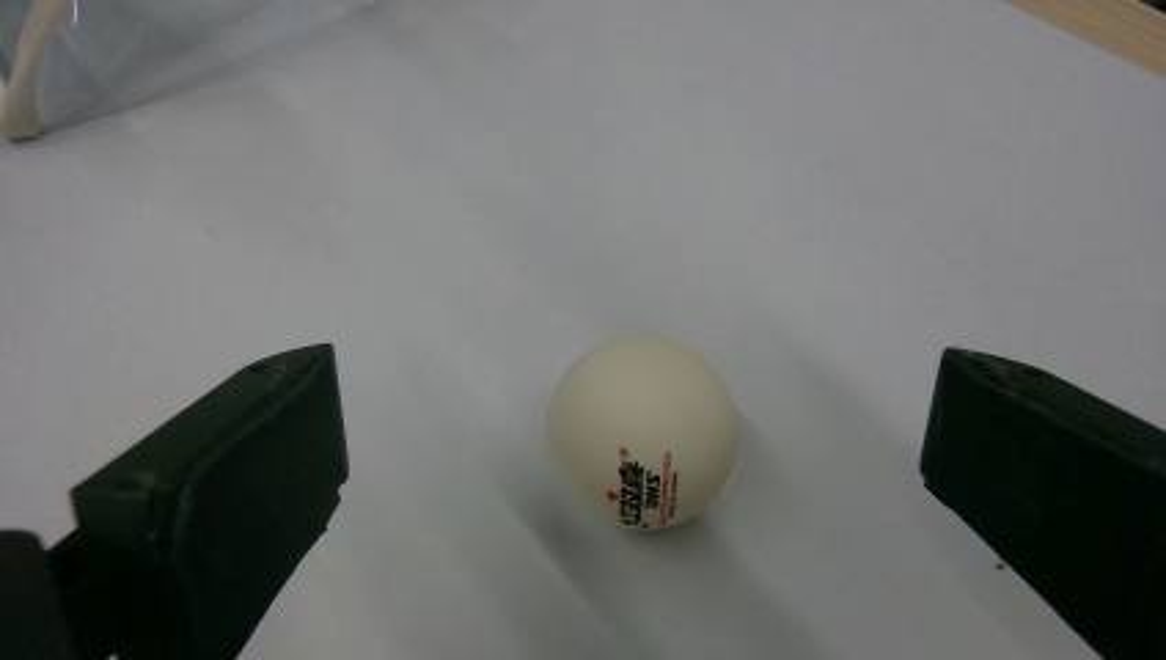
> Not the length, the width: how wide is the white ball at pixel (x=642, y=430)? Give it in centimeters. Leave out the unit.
4
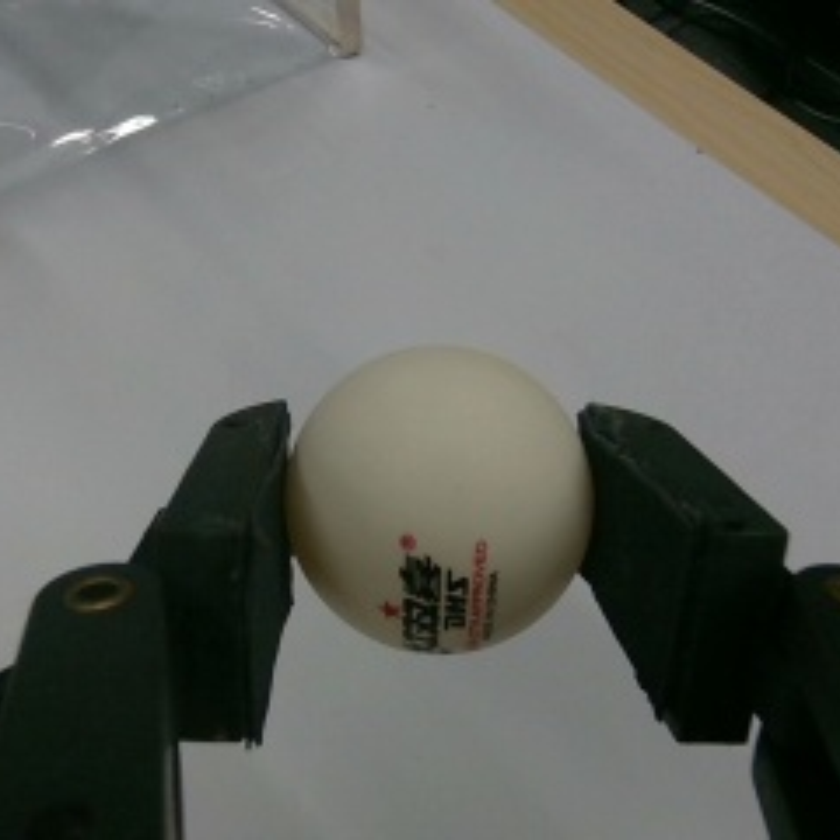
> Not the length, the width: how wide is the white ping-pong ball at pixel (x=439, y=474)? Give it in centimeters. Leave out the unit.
3
